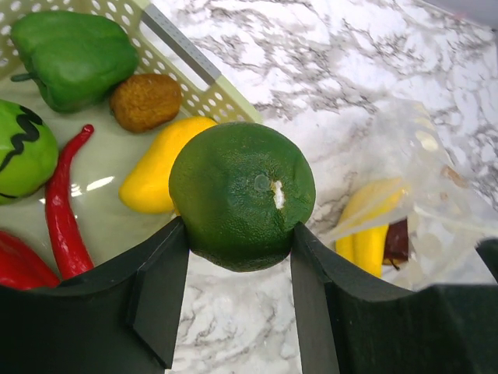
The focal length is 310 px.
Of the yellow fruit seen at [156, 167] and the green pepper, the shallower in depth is the green pepper.
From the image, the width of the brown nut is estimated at 7 cm.
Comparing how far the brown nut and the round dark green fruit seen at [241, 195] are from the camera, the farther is the brown nut.
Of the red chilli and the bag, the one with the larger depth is the bag.
